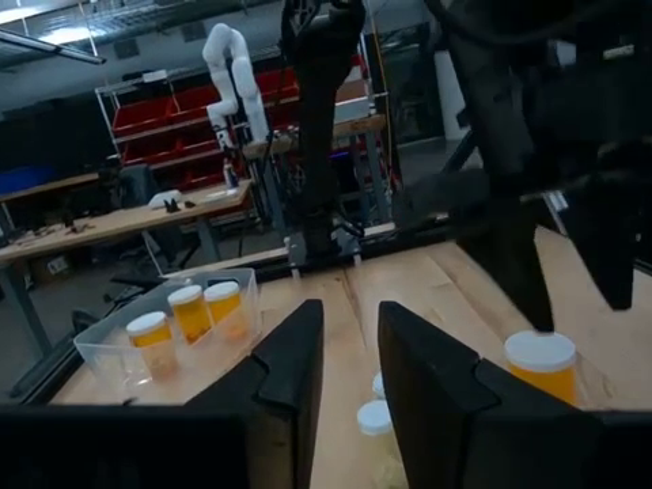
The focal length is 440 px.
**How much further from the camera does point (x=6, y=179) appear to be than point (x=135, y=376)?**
About 2.96 m.

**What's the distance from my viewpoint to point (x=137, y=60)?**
About 4.59 m.

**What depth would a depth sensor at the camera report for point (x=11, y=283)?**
About 2.43 m.

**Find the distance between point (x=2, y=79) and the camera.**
About 4.54 m.

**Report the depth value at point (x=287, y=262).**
About 0.77 m.

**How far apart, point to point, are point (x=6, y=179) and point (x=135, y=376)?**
About 3.83 m.

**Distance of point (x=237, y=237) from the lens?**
About 3.48 m.

